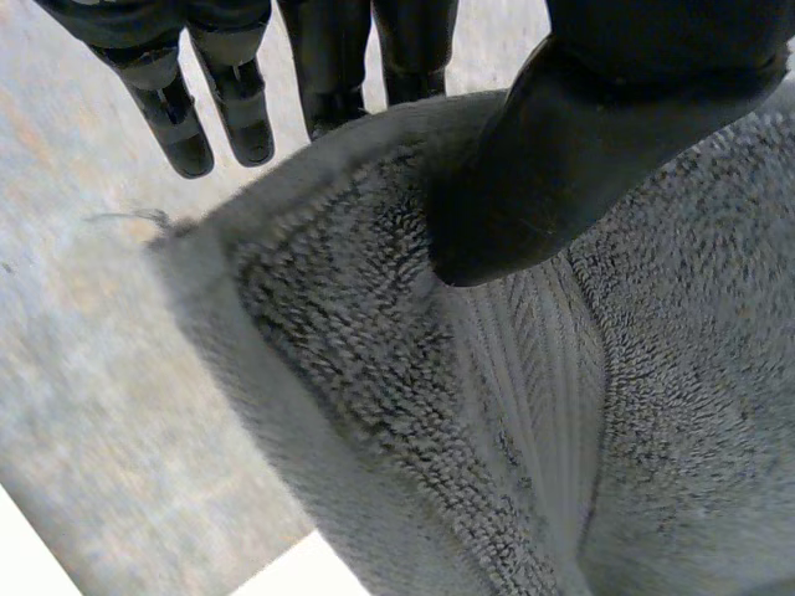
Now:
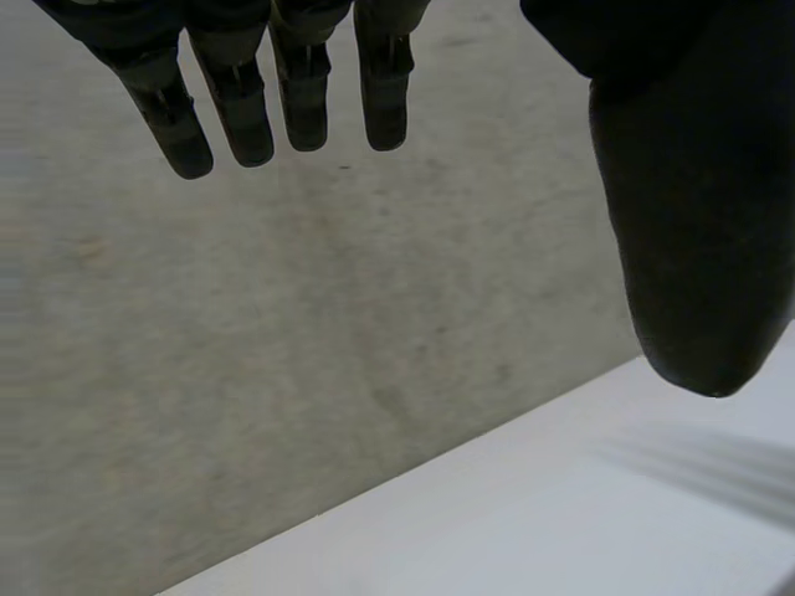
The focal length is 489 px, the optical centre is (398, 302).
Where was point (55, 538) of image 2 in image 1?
[225, 490]
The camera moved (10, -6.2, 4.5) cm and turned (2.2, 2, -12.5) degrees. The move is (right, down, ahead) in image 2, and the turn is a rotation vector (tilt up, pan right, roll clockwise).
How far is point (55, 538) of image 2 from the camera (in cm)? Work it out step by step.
In image 1: (225, 490)
Lens distortion: small
Corrected for the turn = (225, 490) rotated by (-2.2, -2, 12.5) degrees = (163, 469)
Parallax in x = 163 - 55 = 108 px
Pixels from centre = 163 - 398 = -235 px
Depth = (focal length × move right - pixels from centre × move ahead) / parallax = (489 × 10 - (-235) × 4.5) / 108 = (4890 - (-1057.5)) / 108 = 5947.5 / 108 = 55.1 cm
